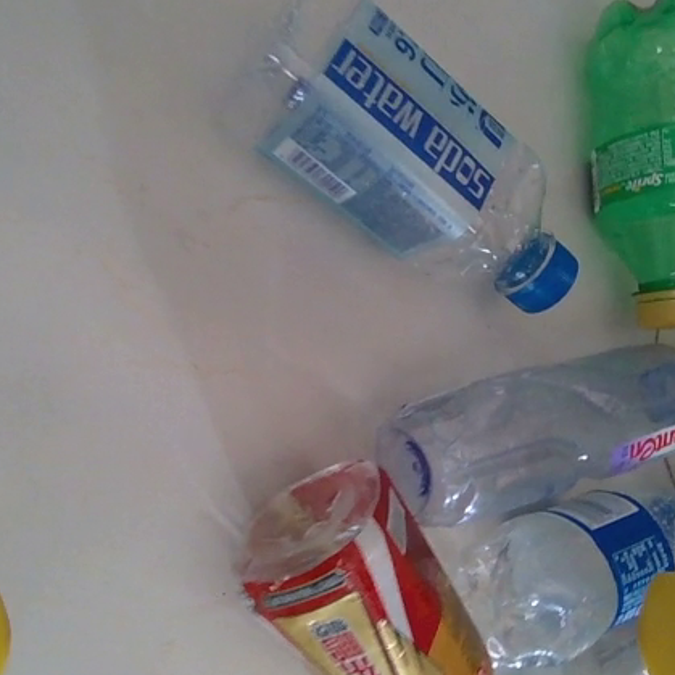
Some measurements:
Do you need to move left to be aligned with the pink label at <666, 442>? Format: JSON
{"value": false}

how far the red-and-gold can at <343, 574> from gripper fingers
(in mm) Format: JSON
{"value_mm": 105}

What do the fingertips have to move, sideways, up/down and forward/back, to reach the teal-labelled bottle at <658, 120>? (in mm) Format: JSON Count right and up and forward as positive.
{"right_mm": 158, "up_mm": 52, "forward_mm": 245}

